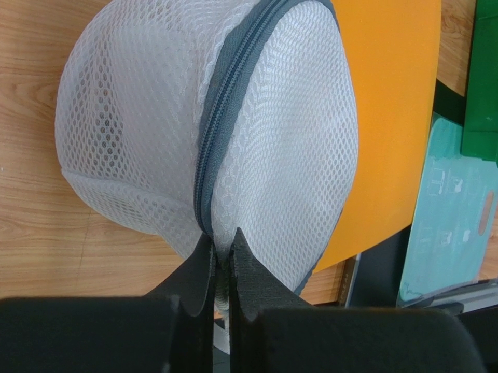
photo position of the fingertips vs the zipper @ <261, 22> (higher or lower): Lower.
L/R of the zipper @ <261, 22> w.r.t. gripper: Right.
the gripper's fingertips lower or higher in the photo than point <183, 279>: Higher.
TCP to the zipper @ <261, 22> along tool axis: 4.1 cm.
